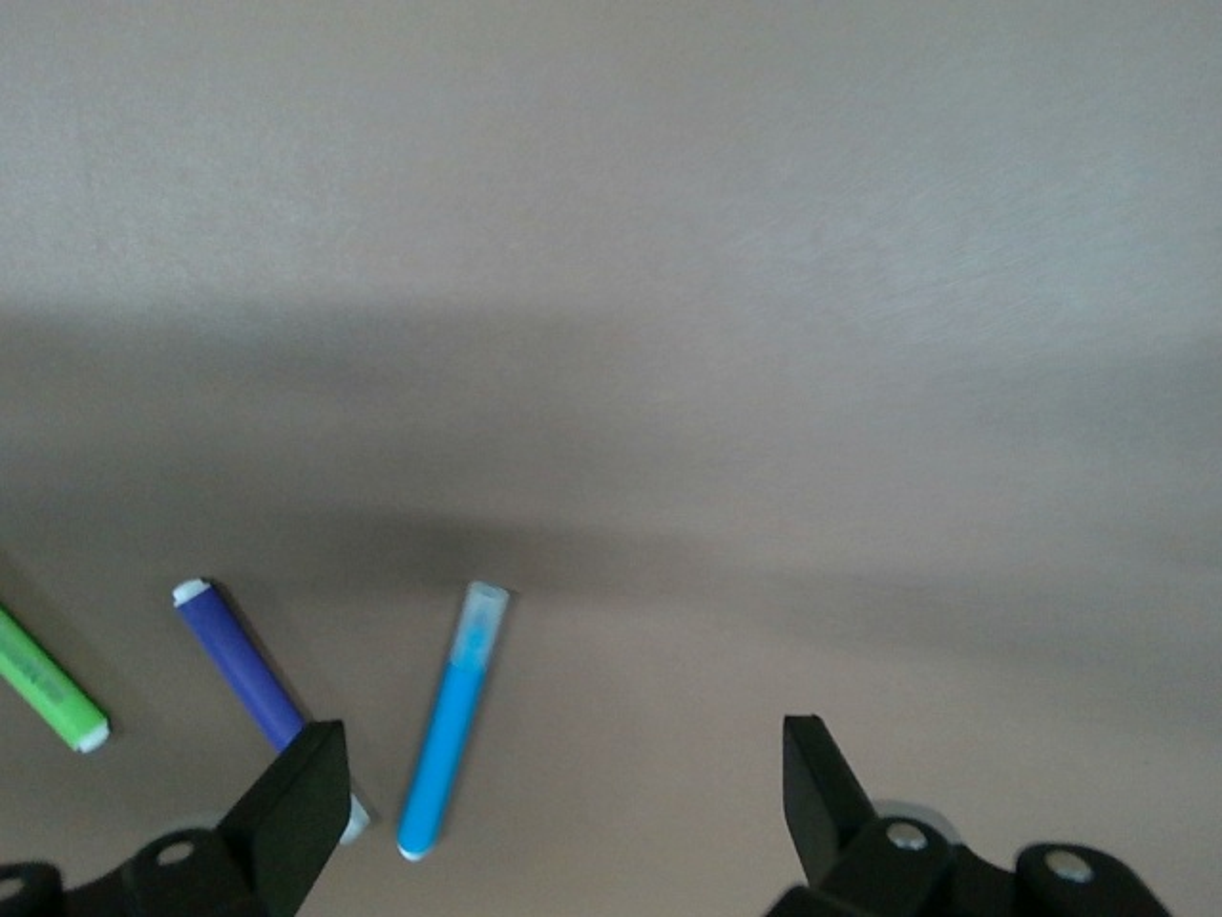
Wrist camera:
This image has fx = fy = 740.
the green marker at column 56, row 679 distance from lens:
12.5 in
